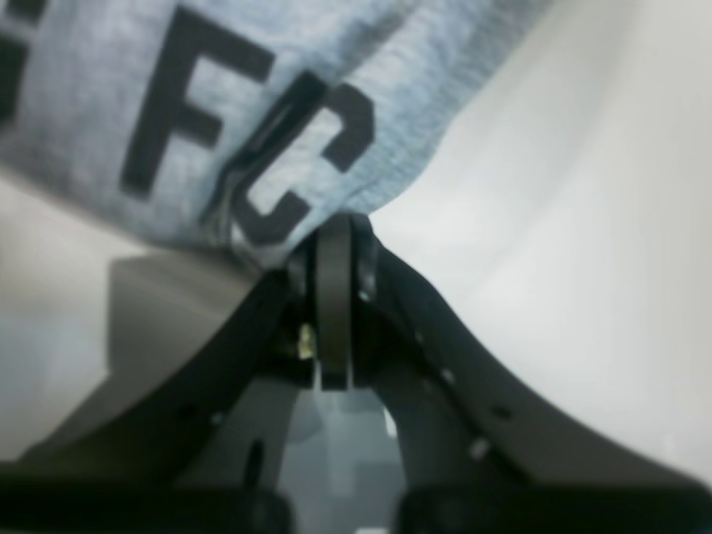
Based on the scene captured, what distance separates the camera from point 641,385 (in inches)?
4.89

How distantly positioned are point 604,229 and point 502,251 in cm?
3.3

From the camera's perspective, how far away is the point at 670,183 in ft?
0.396

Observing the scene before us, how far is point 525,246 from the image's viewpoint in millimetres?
120

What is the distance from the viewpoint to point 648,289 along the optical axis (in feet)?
0.402

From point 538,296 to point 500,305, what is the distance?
0.48 inches

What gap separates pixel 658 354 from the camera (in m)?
0.124

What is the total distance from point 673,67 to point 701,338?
0.084 metres

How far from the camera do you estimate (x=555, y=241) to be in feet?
0.394

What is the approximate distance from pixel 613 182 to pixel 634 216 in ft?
0.041

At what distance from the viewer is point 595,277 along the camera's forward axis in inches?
4.78

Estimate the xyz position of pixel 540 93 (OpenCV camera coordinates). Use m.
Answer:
(0.054, -0.051, 0.116)

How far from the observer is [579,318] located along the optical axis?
122 mm

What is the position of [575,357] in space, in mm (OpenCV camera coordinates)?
(68, 28, 122)

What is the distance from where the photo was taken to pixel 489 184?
118mm

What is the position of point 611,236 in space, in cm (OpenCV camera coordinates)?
(7.8, -0.9, 12.1)

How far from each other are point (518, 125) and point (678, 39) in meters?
0.056
